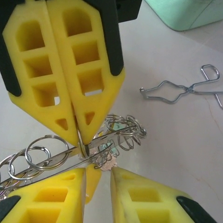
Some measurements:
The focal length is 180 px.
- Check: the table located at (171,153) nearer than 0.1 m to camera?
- No.
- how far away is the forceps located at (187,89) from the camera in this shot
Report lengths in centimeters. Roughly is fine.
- Close to 35 cm.
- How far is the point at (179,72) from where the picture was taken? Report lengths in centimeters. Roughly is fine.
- Roughly 37 cm.
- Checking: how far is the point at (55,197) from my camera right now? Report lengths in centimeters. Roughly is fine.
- I'd estimate 7 cm.
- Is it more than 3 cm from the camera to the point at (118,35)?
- Yes.
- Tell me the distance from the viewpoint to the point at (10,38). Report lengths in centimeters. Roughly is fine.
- About 7 cm.
